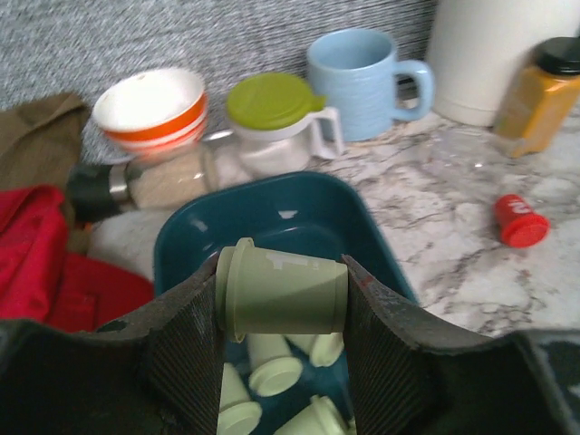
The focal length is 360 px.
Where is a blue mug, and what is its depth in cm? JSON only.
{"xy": [359, 99], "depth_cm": 35.4}
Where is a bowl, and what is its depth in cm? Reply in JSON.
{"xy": [154, 112], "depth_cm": 40.8}
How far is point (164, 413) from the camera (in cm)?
7.3
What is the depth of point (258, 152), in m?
0.361
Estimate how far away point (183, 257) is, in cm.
29.2
